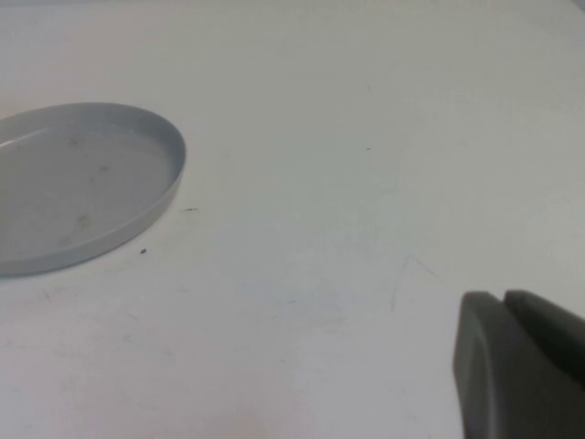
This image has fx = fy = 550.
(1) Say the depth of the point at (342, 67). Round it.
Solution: 56cm.
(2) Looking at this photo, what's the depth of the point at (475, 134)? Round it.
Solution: 46cm.
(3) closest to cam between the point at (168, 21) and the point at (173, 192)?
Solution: The point at (173, 192).
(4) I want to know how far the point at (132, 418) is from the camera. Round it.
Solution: 26cm.
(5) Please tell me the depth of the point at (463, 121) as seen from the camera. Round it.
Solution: 47cm.
